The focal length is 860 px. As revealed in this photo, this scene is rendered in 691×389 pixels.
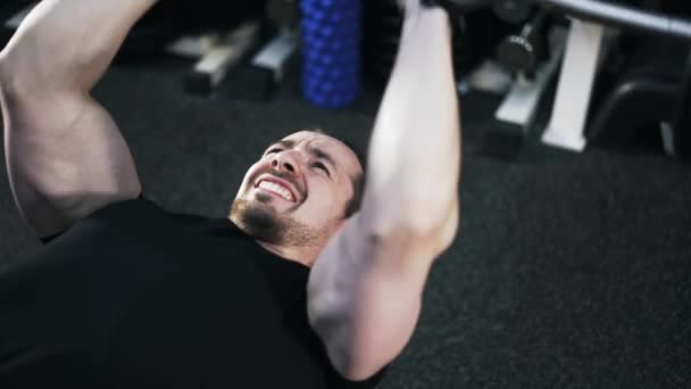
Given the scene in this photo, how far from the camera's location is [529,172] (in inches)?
94.7

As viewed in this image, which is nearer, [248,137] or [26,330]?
[26,330]

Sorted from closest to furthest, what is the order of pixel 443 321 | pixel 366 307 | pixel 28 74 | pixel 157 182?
pixel 366 307 → pixel 28 74 → pixel 443 321 → pixel 157 182

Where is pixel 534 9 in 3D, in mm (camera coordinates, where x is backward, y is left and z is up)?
(-2492, -551, 538)

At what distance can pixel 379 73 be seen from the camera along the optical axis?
2.73 meters

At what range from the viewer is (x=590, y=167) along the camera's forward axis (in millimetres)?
2418

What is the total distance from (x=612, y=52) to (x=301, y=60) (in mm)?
1011

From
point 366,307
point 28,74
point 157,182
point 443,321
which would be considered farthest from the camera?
point 157,182

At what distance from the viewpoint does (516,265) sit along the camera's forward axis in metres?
2.09

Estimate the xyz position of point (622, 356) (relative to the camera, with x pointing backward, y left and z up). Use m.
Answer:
(-1.84, -0.60, -0.35)

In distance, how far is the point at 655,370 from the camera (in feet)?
5.93

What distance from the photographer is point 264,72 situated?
2717mm

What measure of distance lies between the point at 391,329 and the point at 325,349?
0.13 m

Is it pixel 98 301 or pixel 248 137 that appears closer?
pixel 98 301

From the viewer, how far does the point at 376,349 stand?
3.48ft

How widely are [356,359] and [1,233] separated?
1.39 meters

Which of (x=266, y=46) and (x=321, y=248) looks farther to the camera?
(x=266, y=46)

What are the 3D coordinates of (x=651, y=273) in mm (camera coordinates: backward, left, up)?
(-2059, -737, -190)

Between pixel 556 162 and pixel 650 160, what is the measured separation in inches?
10.4

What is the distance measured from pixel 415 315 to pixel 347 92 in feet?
5.39

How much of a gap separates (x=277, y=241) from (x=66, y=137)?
0.36 m

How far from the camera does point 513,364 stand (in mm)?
1831

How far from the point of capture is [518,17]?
2283mm
